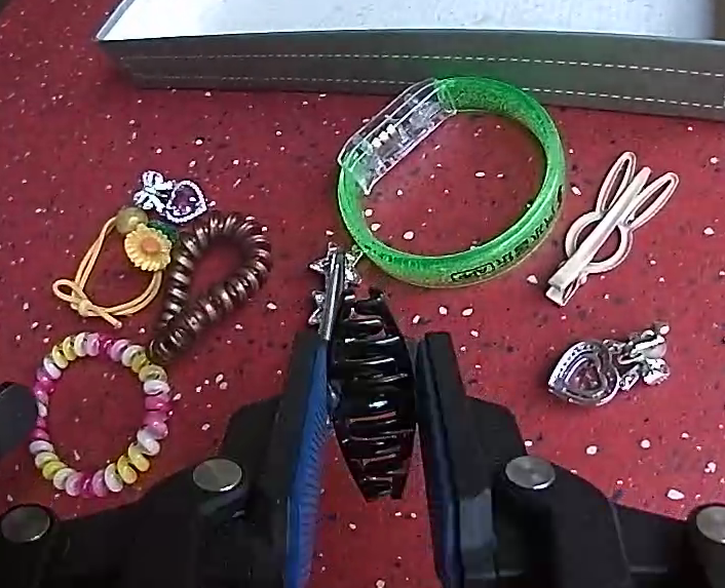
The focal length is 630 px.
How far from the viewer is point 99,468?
0.208m

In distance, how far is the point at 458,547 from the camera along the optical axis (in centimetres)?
7.1

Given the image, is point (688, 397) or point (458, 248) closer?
point (688, 397)

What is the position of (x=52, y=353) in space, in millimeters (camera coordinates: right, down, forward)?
(-127, 28, 240)

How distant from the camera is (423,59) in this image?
0.206 meters

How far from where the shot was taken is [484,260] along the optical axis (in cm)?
17.7

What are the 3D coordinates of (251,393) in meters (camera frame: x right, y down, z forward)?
(-0.036, 0.033, 0.200)

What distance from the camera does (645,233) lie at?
0.175m

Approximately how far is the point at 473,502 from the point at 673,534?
2.6 centimetres

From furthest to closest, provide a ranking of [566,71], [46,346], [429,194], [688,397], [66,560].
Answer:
[46,346], [429,194], [566,71], [688,397], [66,560]

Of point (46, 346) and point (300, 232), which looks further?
point (46, 346)

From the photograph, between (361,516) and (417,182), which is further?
(417,182)

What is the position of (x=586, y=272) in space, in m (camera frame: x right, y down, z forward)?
(0.065, -0.005, 0.176)

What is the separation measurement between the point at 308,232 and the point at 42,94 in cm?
24.1

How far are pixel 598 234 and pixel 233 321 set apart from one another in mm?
122

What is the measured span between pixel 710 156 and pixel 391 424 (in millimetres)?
139

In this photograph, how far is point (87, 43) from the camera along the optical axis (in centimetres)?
35.5

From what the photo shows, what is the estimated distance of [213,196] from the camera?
0.807 feet

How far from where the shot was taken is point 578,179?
0.191 meters

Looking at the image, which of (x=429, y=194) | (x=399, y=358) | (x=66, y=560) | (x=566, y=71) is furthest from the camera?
(x=429, y=194)

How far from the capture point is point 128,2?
284 millimetres

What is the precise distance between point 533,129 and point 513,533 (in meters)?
0.152

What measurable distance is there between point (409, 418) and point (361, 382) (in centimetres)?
1.1
